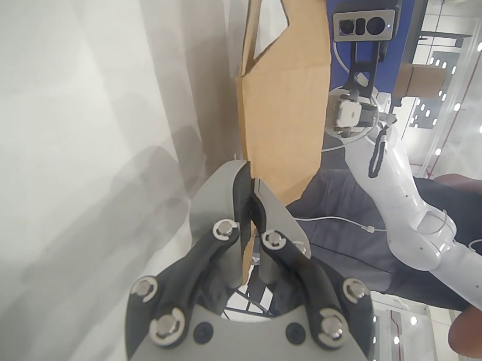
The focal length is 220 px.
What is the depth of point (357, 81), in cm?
28.3
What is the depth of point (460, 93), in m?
5.056
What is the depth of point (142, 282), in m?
0.073
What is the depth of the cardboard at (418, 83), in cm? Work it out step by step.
Physical span ~ 8.5 cm
Endpoints: (418, 97), (420, 64)
Span in pixels = sqrt((420 - 418)**2 + (97 - 64)**2) = 33 px
Distance = focal length * physical span / span in pixels = 220 * 8.5 / 33 = 56.7 cm
